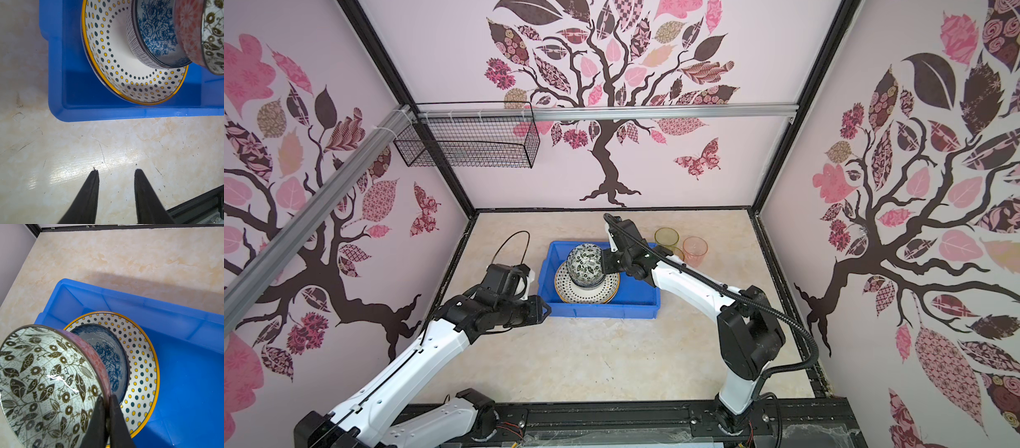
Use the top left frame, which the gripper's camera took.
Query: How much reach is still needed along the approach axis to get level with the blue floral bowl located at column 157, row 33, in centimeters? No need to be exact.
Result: 10 cm along the approach axis.
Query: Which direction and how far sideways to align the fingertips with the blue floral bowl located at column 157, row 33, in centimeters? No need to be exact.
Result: Roughly 5 cm right for the blue floral bowl located at column 157, row 33.
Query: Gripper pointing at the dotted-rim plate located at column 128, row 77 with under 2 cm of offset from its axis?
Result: No
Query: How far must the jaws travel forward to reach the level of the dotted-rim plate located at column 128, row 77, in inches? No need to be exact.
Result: 6 in from the fingertips.
